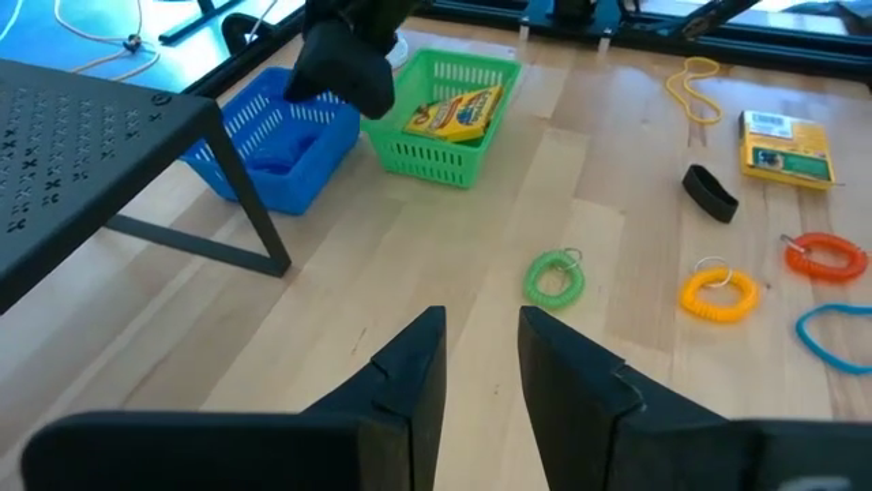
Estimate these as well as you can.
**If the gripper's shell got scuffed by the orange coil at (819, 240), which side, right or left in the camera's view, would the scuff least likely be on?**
left

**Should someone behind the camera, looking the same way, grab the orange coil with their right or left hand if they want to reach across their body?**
left

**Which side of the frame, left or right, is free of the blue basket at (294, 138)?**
right

